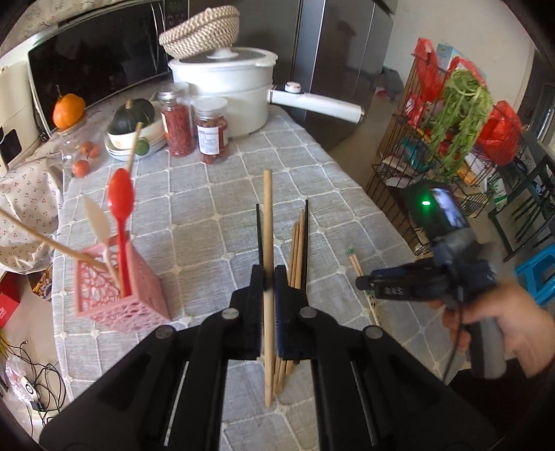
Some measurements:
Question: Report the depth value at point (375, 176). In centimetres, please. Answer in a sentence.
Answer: The camera is separated from point (375, 176) by 59.4 cm.

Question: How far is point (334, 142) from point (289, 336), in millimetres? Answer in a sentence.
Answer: Between point (334, 142) and point (289, 336), the distance is 1011 mm.

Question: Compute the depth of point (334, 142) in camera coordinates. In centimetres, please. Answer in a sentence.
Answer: The z-distance from the camera to point (334, 142) is 94.3 cm.

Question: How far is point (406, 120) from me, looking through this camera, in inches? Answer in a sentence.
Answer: In this image, the depth of point (406, 120) is roughly 16.4 in.

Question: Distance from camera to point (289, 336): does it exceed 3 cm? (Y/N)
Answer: Y

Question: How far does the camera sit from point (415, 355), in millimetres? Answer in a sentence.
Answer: The range from the camera to point (415, 355) is 192 mm.

